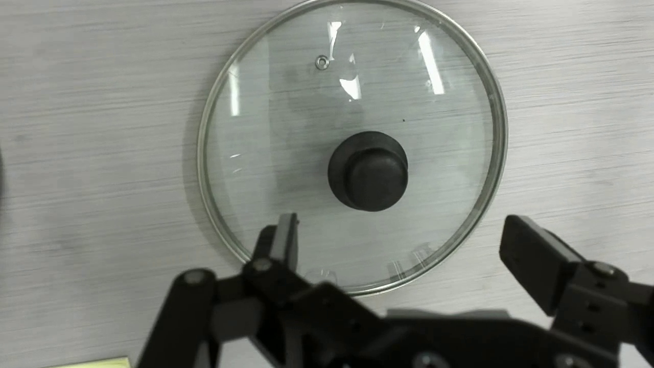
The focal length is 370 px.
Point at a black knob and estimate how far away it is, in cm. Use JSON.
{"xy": [369, 165], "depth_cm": 25.0}
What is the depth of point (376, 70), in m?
0.29
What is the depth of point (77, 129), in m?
0.28
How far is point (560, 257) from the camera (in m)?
0.13
